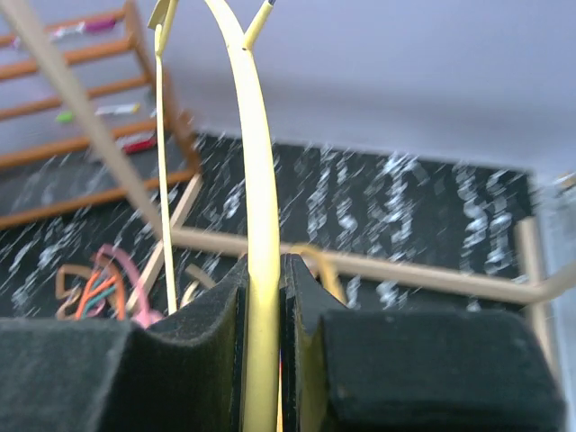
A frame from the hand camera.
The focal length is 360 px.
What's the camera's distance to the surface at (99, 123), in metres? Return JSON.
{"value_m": 0.411}
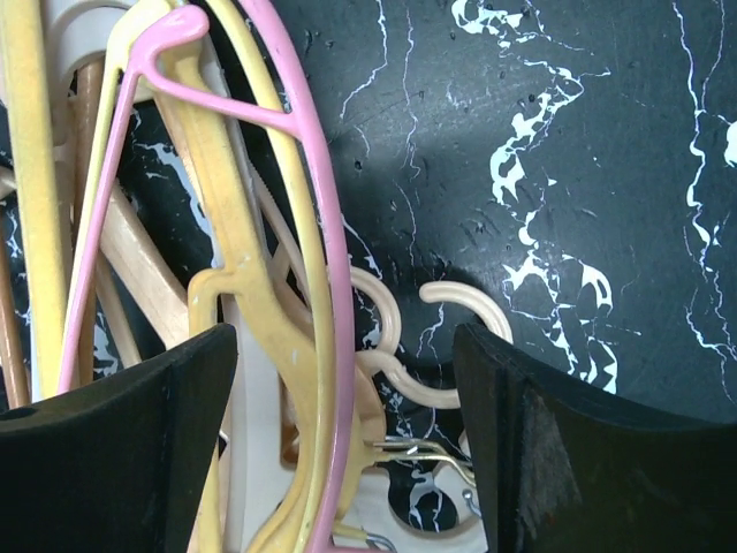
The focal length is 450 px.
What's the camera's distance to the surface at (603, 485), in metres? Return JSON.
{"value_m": 0.061}
